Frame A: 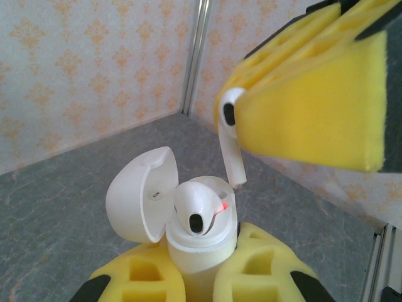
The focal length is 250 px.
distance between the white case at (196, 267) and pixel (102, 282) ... 2.5cm
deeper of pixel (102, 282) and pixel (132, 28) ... pixel (132, 28)
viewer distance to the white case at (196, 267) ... 7.0cm
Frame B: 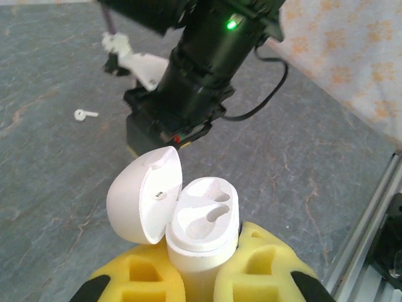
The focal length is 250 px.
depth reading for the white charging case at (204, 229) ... 7.2cm
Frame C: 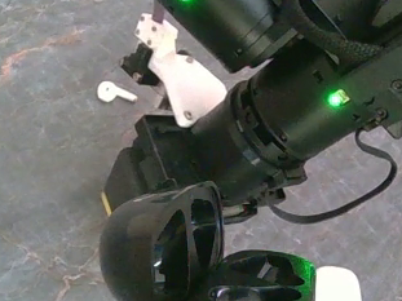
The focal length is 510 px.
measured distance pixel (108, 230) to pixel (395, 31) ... 16.2cm
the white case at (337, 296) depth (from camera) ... 39.5cm
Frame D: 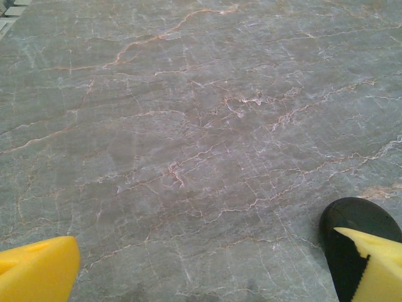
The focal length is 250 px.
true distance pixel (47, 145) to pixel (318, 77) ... 27.2cm
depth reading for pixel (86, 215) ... 17.8cm
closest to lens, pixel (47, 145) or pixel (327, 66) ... pixel (47, 145)
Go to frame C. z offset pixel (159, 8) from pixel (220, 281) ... 22.7cm
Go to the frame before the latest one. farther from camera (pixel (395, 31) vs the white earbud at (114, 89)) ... the white earbud at (114, 89)
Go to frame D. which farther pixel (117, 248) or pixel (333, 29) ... pixel (333, 29)
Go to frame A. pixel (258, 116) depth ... 6.5cm
